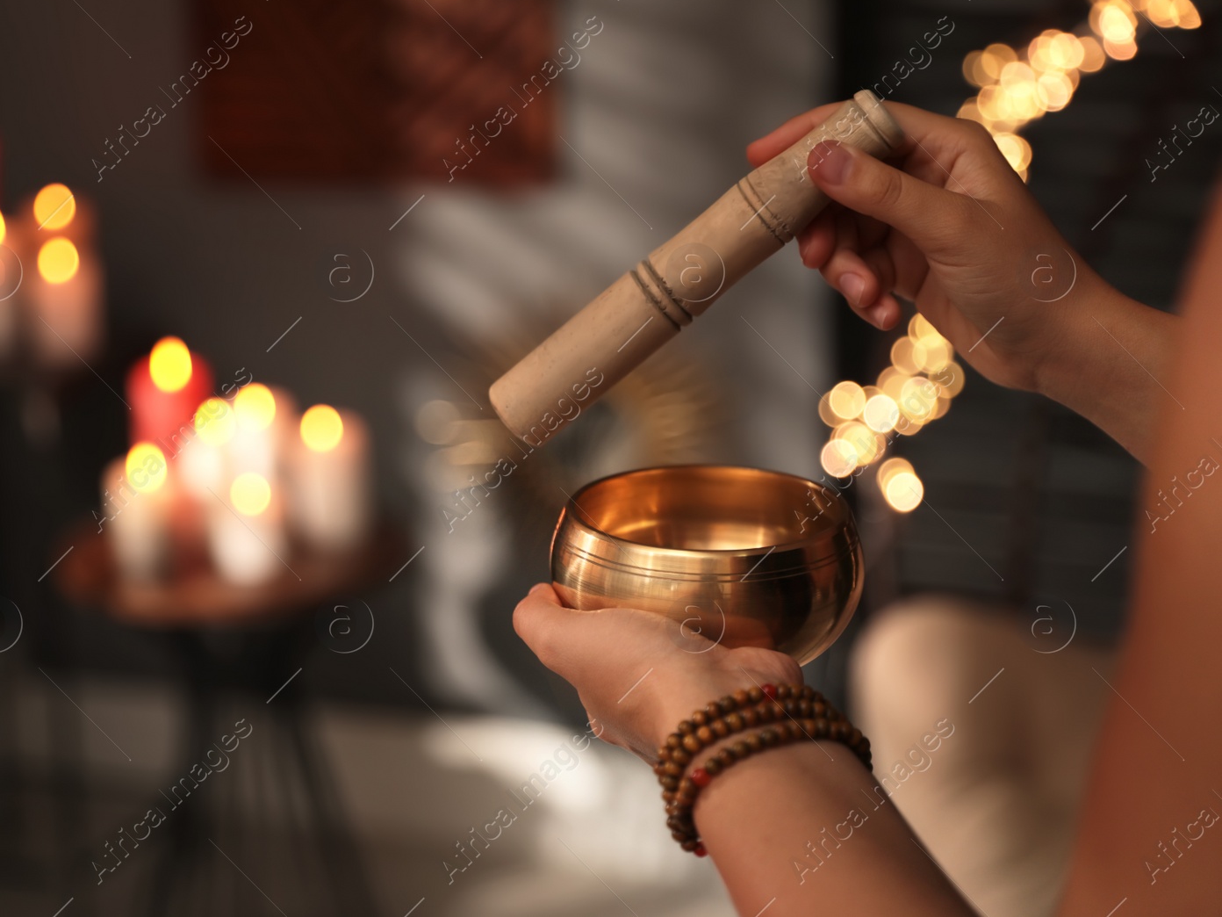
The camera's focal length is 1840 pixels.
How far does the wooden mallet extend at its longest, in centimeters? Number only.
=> 20
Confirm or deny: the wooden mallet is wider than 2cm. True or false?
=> true
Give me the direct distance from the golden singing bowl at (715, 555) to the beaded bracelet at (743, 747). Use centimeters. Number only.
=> 7
